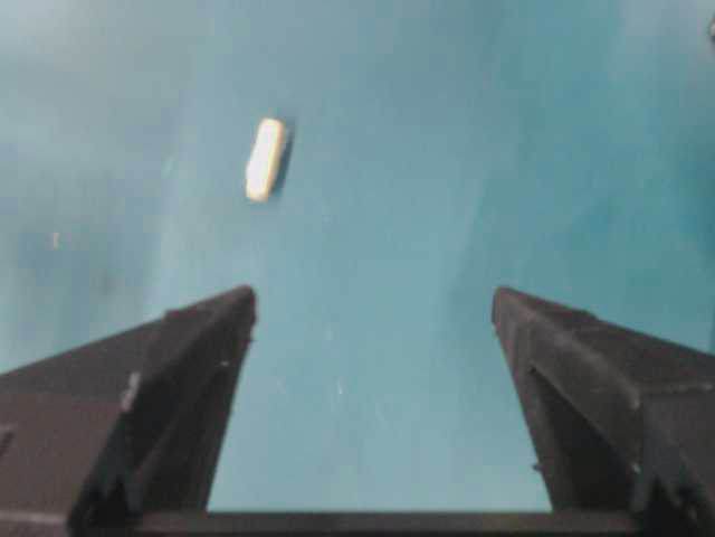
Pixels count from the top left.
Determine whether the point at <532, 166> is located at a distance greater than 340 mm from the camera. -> No.
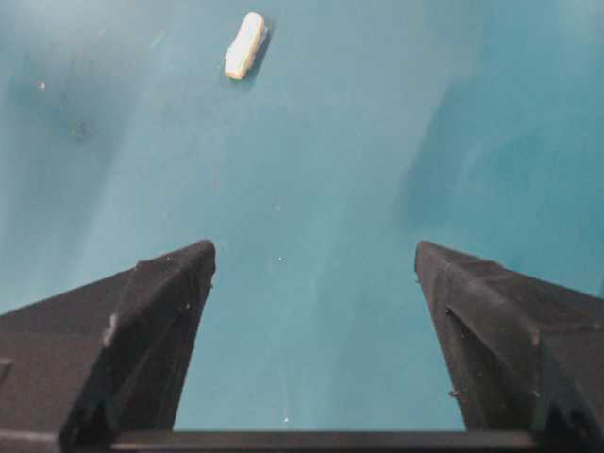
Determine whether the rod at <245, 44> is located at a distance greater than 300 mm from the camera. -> No.
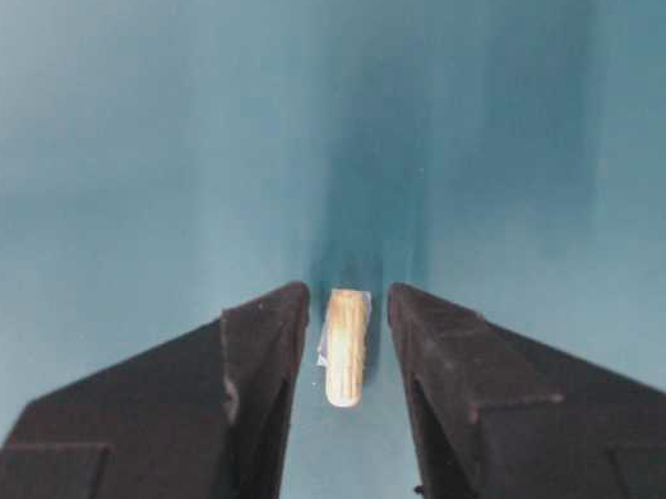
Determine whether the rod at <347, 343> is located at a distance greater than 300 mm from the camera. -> No.
